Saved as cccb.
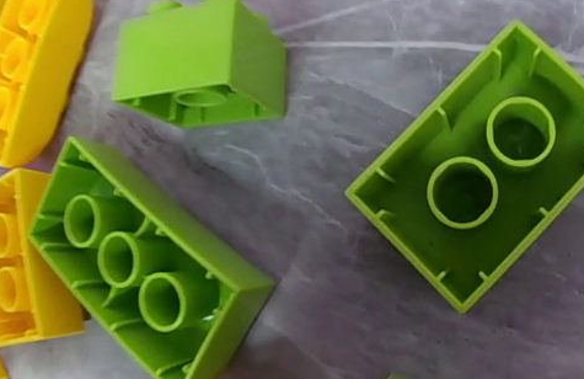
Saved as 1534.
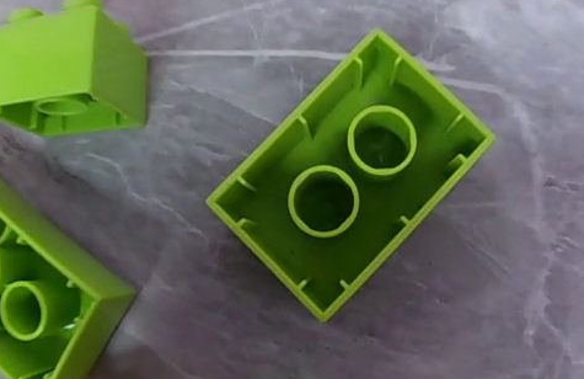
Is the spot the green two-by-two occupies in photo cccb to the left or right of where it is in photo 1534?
right
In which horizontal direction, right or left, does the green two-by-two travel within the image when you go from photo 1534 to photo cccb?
right
